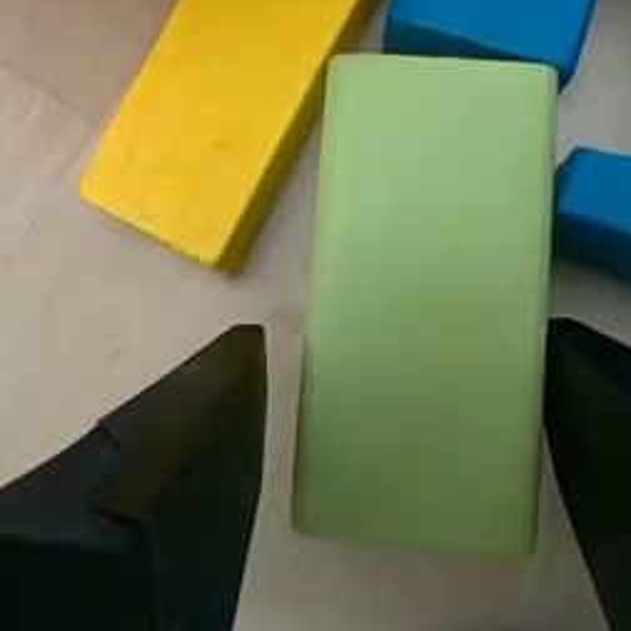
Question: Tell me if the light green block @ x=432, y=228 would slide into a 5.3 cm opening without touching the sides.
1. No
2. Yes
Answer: 2

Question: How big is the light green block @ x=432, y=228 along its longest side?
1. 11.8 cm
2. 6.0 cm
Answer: 2

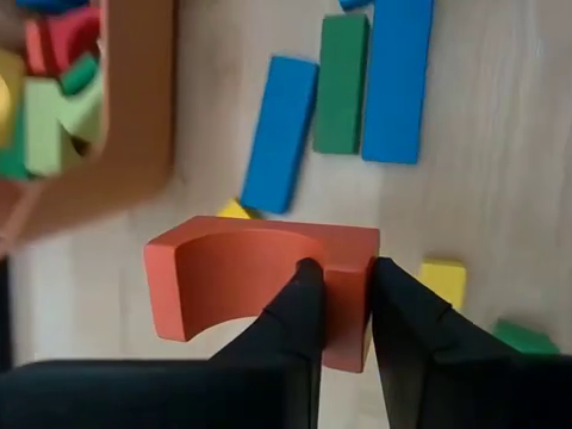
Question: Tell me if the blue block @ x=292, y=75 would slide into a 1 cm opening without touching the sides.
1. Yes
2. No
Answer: 2

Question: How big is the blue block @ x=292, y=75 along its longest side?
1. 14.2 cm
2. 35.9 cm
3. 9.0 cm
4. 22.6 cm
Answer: 3

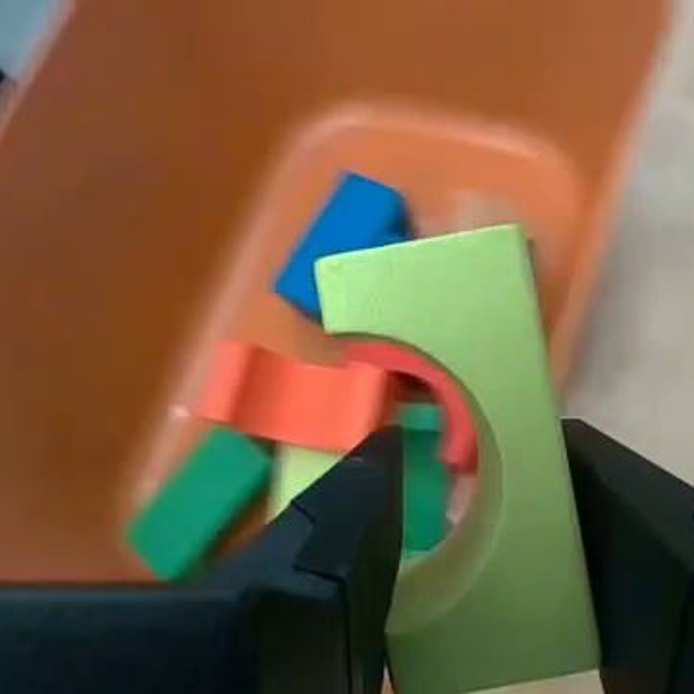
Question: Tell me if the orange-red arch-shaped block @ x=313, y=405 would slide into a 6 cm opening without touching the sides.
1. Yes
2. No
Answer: 1

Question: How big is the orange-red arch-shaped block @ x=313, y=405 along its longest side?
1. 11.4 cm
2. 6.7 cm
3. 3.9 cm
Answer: 2

